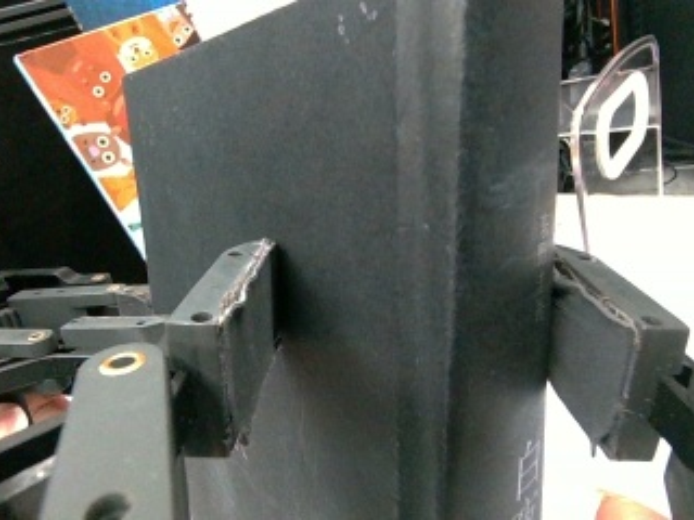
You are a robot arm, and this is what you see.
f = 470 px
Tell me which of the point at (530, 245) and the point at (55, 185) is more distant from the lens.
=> point at (55, 185)
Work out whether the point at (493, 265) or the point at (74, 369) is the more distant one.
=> point at (74, 369)
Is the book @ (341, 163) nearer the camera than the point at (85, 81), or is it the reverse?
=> book @ (341, 163)
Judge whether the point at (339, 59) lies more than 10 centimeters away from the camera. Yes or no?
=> No
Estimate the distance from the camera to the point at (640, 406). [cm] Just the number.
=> 6.7
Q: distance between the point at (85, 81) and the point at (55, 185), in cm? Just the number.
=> 91.7
